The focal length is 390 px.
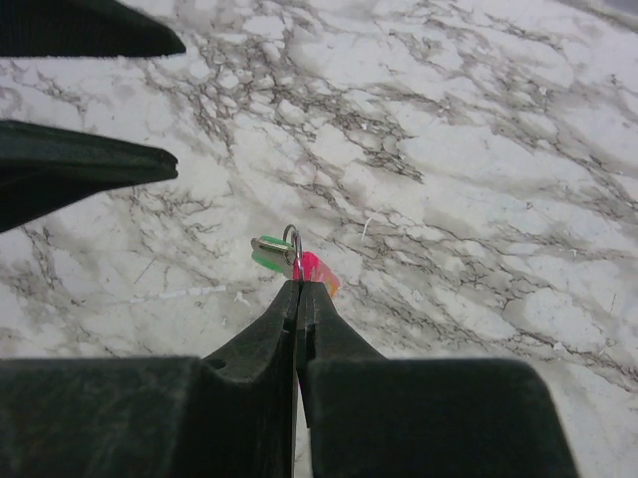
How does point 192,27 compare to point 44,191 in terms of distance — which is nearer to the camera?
point 44,191

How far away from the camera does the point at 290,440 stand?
0.246 feet

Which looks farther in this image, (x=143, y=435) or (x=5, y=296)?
(x=5, y=296)

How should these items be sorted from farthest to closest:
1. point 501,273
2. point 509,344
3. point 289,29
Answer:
point 289,29
point 501,273
point 509,344

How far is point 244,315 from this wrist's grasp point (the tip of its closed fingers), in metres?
0.215

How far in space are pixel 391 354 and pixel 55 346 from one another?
0.298 m

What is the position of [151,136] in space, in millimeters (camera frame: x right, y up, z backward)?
(-189, 116, -434)

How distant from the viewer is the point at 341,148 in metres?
0.415

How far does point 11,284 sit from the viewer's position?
0.373 metres

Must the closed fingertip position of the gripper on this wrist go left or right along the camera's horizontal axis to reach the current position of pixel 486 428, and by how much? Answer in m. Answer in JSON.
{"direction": "right", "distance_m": 0.020}

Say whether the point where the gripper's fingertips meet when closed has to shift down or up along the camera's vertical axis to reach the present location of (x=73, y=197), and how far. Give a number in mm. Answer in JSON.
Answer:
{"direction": "up", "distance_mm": 33}

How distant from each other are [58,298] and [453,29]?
0.527 meters

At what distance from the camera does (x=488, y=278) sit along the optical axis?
351mm

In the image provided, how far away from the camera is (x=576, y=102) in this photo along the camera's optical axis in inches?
16.69

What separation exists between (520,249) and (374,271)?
13.7 cm

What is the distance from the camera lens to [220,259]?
1.221ft

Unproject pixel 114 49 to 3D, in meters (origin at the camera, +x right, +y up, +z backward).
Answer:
(-0.069, 0.064, -0.129)

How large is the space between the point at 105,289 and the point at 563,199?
447mm

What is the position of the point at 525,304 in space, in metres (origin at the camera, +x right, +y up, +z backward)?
(0.179, -0.055, -0.340)

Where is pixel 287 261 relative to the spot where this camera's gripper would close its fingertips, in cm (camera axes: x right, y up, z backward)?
(-0.8, 0.9, -2.7)

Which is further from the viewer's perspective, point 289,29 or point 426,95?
point 289,29

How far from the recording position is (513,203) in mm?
379

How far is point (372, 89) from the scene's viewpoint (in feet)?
1.459

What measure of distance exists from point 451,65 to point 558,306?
0.291 metres

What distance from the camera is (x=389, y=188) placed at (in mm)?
393

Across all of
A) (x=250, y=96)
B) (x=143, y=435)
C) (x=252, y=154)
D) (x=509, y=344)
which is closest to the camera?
(x=143, y=435)
